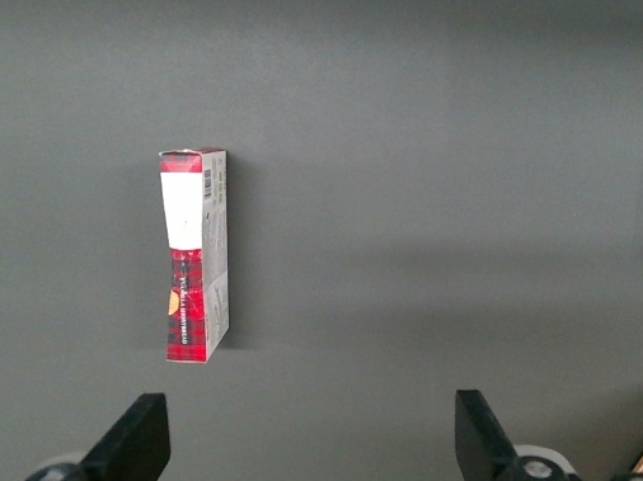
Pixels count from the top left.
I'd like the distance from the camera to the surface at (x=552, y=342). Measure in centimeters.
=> 55.3 cm.
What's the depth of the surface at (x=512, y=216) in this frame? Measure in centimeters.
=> 52.5 cm.
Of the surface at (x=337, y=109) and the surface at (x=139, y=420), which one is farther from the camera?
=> The surface at (x=337, y=109).
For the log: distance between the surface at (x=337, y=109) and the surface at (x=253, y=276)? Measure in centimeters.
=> 20.2 cm.
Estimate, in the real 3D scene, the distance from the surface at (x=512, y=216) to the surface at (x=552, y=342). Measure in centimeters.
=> 15.7 cm.
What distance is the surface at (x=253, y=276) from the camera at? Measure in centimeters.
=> 55.0 cm.
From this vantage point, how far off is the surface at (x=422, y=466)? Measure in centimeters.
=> 59.0 cm.
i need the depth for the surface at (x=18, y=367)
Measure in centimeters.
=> 57.7 cm.
